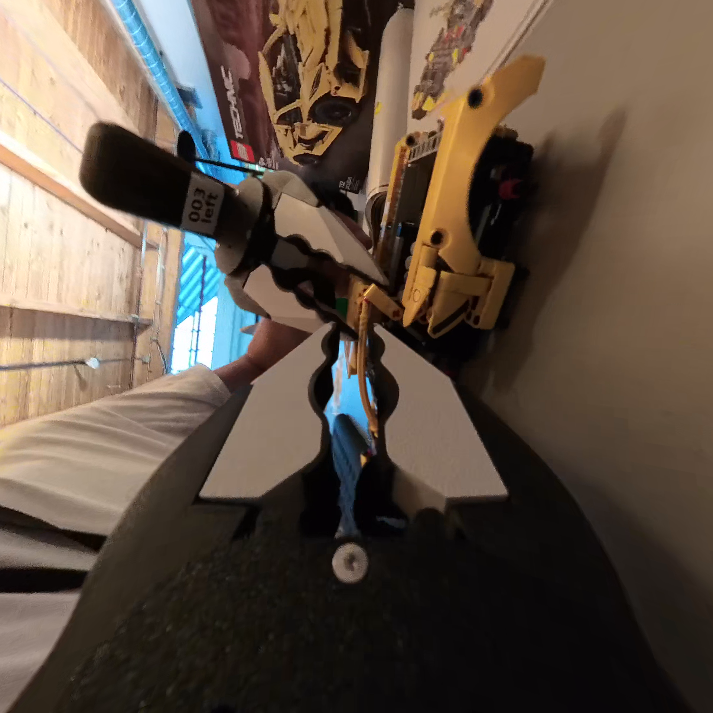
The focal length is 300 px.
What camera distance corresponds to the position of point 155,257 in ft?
15.945

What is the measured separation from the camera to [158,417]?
36.0cm

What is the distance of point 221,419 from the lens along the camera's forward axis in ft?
0.270

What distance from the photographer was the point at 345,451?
0.393m

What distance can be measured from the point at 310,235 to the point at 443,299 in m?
0.092

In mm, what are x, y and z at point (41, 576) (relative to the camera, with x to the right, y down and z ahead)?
(-220, 154, 208)

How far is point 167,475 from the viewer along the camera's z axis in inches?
2.67

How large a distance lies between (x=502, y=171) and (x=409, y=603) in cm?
15.7

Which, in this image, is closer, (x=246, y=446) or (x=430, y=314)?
(x=246, y=446)

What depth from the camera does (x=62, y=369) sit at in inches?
137.57

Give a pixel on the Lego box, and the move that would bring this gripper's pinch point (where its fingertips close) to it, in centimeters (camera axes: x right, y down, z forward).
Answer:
(300, 77), offset (-7.7, -37.6, 26.8)

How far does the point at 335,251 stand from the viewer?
164 millimetres

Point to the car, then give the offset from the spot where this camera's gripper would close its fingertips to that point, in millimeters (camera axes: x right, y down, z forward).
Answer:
(459, 216), offset (43, -42, -30)

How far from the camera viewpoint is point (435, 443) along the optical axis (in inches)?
2.96

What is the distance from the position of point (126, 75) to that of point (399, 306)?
6.259 meters

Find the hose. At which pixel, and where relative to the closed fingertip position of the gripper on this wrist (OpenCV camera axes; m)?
[362,378], offset (0.004, 0.027, 0.014)

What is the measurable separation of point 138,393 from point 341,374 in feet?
1.112

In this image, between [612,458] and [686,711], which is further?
[612,458]

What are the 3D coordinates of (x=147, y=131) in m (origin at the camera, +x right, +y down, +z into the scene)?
(-3.047, -3.286, 4.364)

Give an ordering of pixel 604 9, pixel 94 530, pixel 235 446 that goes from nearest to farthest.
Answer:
1. pixel 235 446
2. pixel 604 9
3. pixel 94 530
